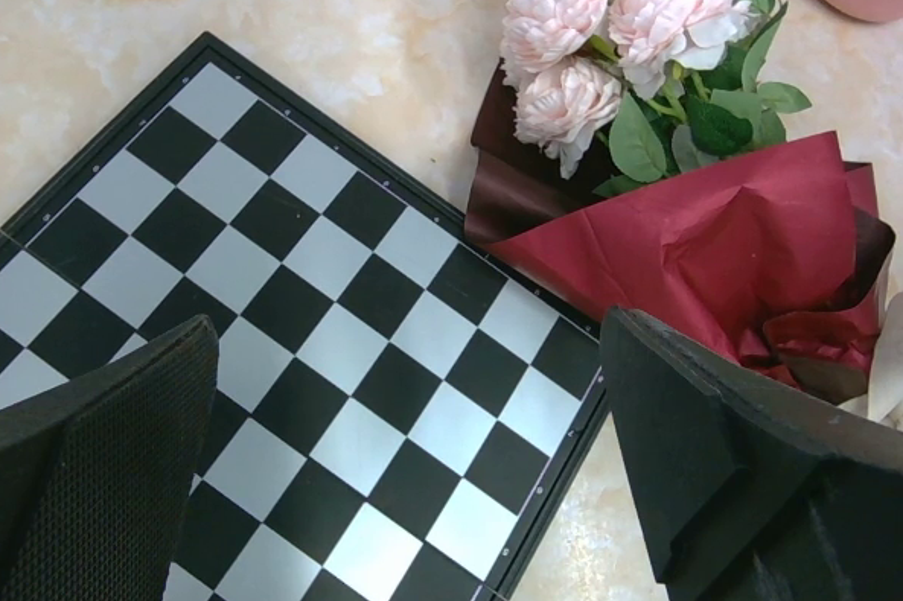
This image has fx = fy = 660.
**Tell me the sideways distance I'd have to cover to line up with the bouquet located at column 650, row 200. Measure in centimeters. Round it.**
11 to the right

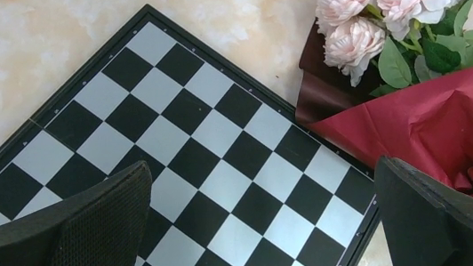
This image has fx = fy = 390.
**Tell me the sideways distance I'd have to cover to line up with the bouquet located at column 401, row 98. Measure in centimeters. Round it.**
11 to the right

